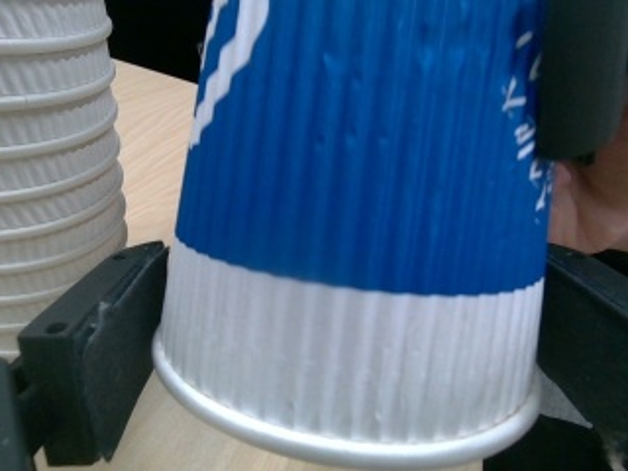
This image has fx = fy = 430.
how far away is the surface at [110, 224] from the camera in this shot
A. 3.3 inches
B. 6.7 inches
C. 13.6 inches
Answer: B
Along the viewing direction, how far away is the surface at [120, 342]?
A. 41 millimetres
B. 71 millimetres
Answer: B
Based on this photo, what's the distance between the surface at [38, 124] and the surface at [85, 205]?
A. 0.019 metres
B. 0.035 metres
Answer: B
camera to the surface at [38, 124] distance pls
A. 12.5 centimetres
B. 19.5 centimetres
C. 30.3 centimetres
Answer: A
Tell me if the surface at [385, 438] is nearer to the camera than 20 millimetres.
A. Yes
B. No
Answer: B
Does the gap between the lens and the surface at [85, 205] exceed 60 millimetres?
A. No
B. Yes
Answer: B
